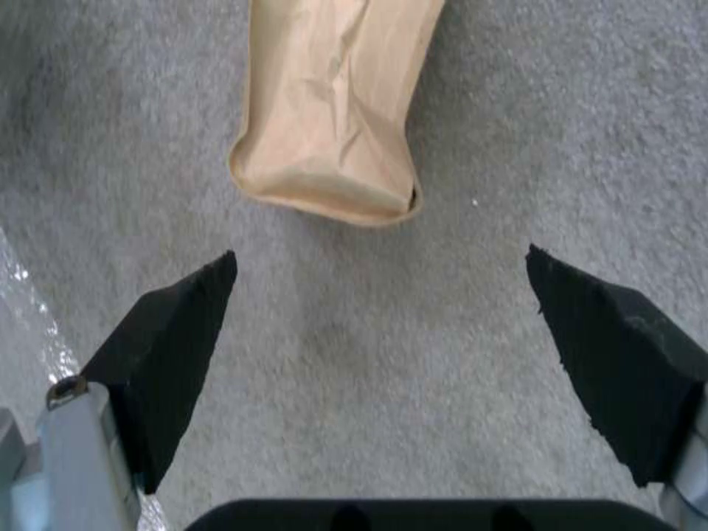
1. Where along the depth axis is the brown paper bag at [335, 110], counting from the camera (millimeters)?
That's 155 mm.
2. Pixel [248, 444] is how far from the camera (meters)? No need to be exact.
That's 0.28 m.
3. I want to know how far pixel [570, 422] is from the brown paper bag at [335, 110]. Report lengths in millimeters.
Estimated: 197 mm.
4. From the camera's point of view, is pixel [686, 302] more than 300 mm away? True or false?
False
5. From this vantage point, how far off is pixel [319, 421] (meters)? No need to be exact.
Approximately 0.26 m.
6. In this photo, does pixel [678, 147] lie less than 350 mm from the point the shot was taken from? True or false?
True
